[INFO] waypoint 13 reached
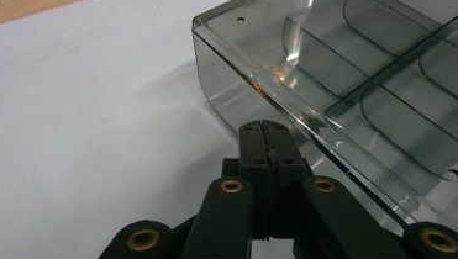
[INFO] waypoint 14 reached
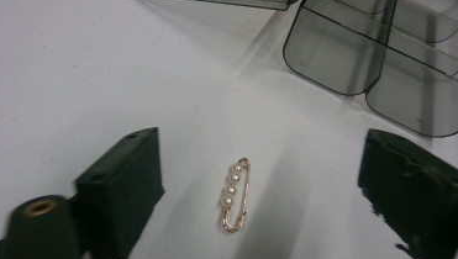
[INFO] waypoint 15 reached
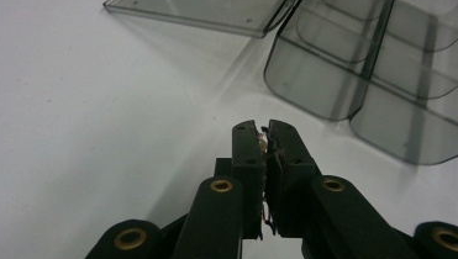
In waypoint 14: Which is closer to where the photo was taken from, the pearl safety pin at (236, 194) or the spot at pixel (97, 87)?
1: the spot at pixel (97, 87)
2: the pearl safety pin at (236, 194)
2
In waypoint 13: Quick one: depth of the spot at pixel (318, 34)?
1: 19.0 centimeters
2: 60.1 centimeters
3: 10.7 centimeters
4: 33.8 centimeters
1
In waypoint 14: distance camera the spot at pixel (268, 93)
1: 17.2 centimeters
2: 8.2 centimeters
1
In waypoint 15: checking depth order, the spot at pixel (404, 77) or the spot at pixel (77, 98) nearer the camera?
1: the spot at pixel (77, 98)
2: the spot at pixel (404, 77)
1
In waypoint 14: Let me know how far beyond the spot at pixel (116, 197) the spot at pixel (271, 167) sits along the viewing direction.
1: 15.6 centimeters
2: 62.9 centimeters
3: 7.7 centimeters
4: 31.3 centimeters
3
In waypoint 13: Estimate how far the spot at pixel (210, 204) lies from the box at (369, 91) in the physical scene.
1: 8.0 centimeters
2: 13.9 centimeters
2
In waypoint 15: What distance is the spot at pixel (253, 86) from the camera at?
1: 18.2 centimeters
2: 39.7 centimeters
1
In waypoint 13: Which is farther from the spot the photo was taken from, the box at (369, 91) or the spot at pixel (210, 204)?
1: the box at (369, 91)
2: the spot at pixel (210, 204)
1
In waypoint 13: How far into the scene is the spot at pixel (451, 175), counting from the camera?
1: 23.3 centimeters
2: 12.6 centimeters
2
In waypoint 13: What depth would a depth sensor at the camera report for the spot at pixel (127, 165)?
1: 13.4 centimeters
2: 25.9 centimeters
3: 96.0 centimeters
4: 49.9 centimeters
1
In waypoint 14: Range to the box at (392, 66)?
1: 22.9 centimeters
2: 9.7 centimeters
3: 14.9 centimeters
3
